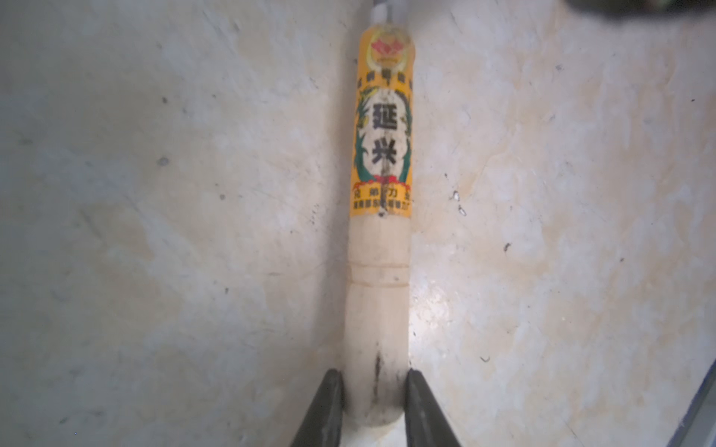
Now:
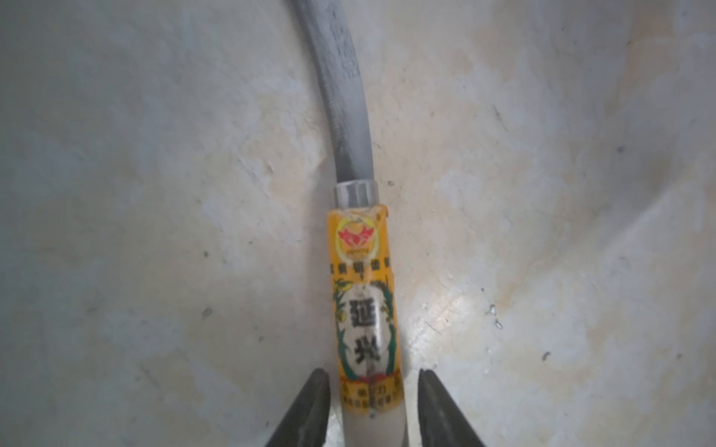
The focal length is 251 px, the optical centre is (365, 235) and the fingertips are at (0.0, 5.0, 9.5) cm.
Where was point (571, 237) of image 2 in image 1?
[523, 138]
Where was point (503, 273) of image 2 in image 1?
[464, 162]
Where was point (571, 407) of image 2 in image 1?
[532, 300]
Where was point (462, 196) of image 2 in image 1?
[424, 85]
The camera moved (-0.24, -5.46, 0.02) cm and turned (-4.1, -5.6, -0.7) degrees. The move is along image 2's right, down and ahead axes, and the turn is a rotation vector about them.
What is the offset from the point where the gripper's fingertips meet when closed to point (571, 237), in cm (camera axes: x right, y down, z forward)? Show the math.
Same point in image 1: (523, 138)
Lens distortion: small
Corrected for the turn = (523, 138) rotated by (4.1, 5.6, 0.7) degrees = (567, 111)
Parallax in y = 111 − 237 = -126 px
Pixels from centre = 111 − 235 = -124 px
Depth = (focal length × move down − pixels from centre × move ahead) ÷ parallax = (251 × (-5.46) − (-124) × 0.02) ÷ (-126) = (-1370.46 − (-2.48)) ÷ (-126) = -1367.98 ÷ (-126) = 10.9 cm
Right of the camera = (x − centre x) × depth ÷ focal length = (571 − 365) × 10.9 ÷ 251 = 8.9 cm
Down from the camera = (y − centre y) × depth ÷ focal length = (237 − 235) × 10.9 ÷ 251 = 0.1 cm
From the fingertips = (right, down, depth) − fingertips = (8.9, 0.1, 10.9) − (0.0, 5.0, 9.5) = (8.9, -4.9, 1.4) cm
Between the fingers? no
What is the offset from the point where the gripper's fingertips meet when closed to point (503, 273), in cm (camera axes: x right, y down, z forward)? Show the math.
Same point in image 1: (464, 162)
Lens distortion: small
Corrected for the turn = (464, 162) rotated by (4.1, 5.6, 0.7) degrees = (498, 140)
Parallax in y = 140 − 273 = -133 px
Pixels from centre = 140 − 235 = -95 px
Depth = (focal length × move down − pixels from centre × move ahead) ÷ parallax = (251 × (-5.46) − (-95) × 0.02) ÷ (-133) = (-1370.46 − (-1.9)) ÷ (-133) = -1368.56 ÷ (-133) = 10.3 cm
Right of the camera ≈ 5.7 cm
Down from the camera ≈ 1.4 cm
From the fingertips = (right, down, depth) − fingertips = (5.7, 1.4, 10.3) − (0.0, 5.0, 9.5) = (5.7, -3.6, 0.8) cm
Between the fingers? no
